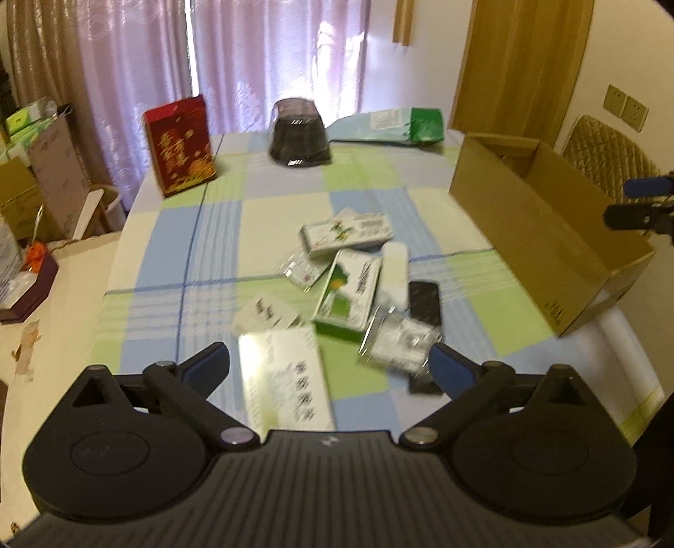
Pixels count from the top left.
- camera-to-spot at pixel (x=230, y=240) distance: 436mm.
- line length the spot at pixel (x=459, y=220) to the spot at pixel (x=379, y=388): 331mm.
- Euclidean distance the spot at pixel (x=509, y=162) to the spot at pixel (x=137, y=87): 1537mm.
